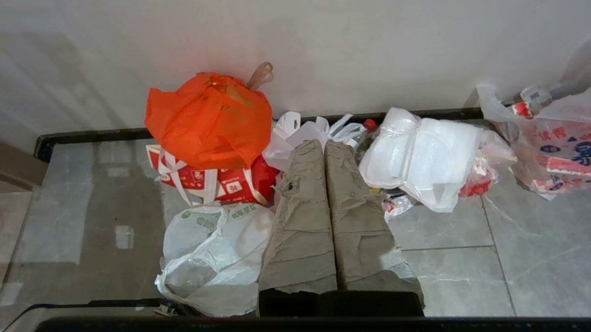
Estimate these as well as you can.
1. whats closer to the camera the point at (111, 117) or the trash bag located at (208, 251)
trash bag located at (208, 251)
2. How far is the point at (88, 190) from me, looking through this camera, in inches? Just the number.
32.3
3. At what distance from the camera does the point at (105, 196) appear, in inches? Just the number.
31.9
